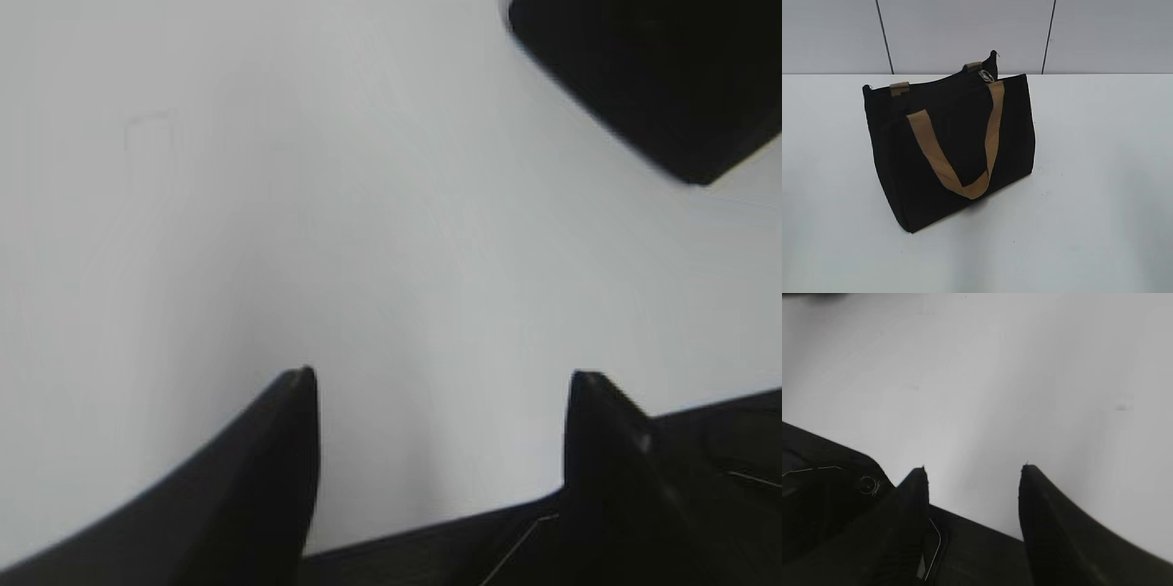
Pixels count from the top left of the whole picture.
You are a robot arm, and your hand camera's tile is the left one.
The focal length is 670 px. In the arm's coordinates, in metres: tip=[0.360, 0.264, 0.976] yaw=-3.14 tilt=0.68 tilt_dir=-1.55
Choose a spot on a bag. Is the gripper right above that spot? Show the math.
Bag: at (687, 42)
Spot straight below the gripper: (443, 447)
Error right in the image ~ 0.107 m
Error up in the image ~ 0.174 m
Image right, in the arm's axes = (cos(yaw), sin(yaw)) = (cos(-3.14), sin(-3.14)) = (-1.000, -0.002)
Image up, in the arm's axes = (-sin(yaw), cos(yaw)) = (0.002, -1.000)
Move = error right * image right + error up * image up = 0.107 * (-1.000, -0.002) + 0.174 * (0.002, -1.000) = (-0.107, -0.174) m
Target = tip + move = (0.360, 0.264) + (-0.107, -0.174) = (0.253, 0.090) m
Length of the move = sqrt((-0.107)**2 + (-0.174)**2) = 0.204 m
Lined up (within 0.02 m)? 0.204 >= 0.02, so no
